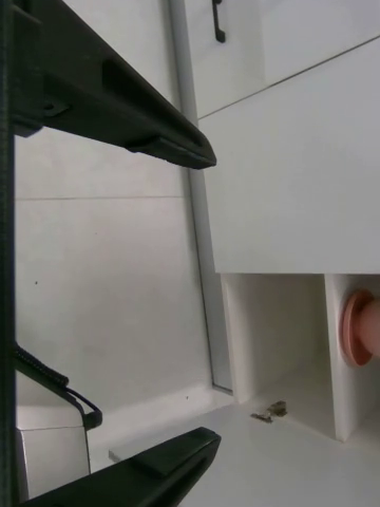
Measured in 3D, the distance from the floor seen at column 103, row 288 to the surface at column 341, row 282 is 51.8cm.
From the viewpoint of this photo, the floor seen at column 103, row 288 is 79.7cm away.
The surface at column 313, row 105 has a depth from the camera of 67.9cm.
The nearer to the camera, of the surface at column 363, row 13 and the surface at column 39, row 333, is the surface at column 363, row 13.
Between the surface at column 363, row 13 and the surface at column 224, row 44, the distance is 30.3cm.
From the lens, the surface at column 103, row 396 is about 78.7cm away.
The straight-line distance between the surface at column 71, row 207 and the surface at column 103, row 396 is 43.5cm.
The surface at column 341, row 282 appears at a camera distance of 72.5cm.
